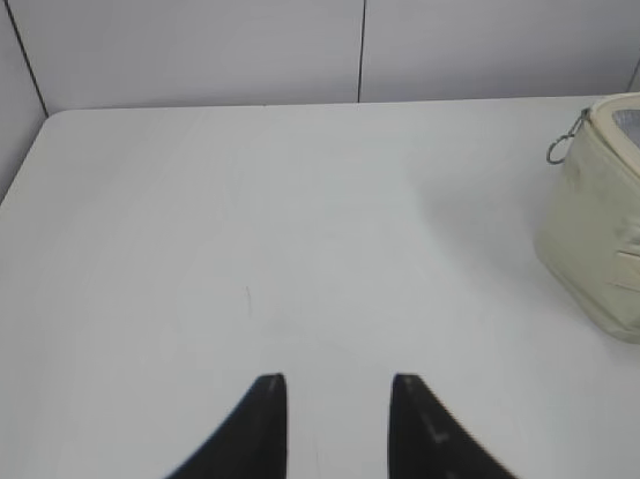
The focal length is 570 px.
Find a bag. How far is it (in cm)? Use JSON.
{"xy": [616, 236], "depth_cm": 41.3}
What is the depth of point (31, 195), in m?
0.56
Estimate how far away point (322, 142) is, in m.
0.65
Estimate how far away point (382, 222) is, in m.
0.55
